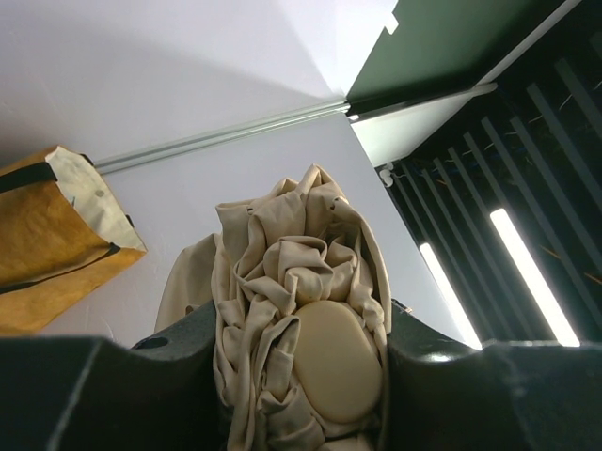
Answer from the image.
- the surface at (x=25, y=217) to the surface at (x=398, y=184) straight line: 2.47 metres
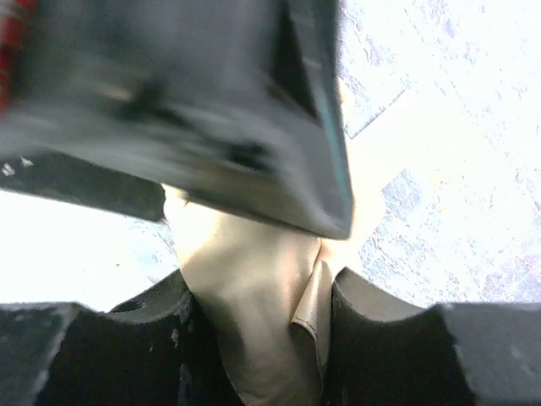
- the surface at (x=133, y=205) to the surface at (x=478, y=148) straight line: 0.19 metres
